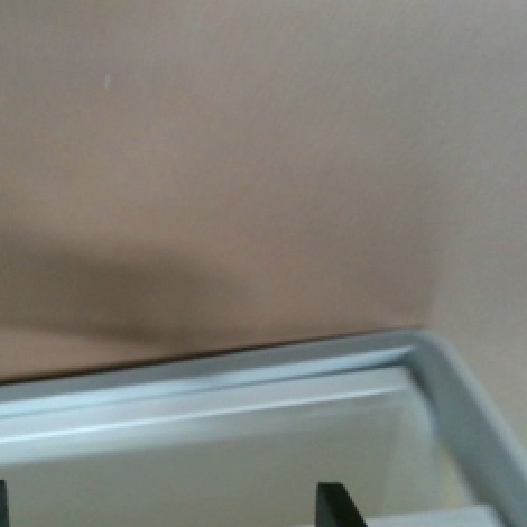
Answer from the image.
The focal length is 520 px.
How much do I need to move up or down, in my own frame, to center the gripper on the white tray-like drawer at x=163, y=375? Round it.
3 cm up.
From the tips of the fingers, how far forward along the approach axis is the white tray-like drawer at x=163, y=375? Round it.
6 cm.
